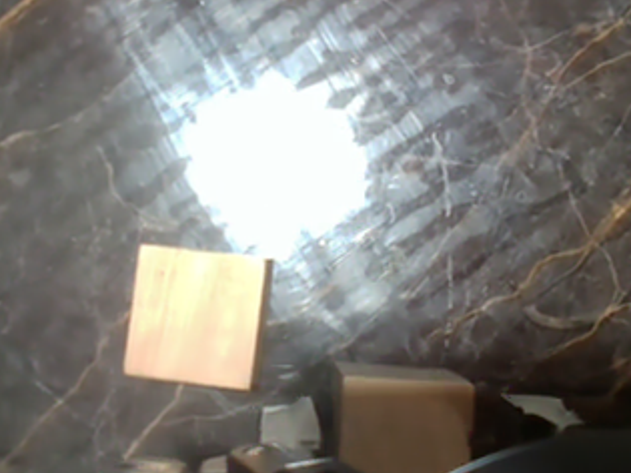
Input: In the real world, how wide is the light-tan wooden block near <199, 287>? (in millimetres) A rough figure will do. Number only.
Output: 29
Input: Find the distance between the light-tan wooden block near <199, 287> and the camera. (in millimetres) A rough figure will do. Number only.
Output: 204
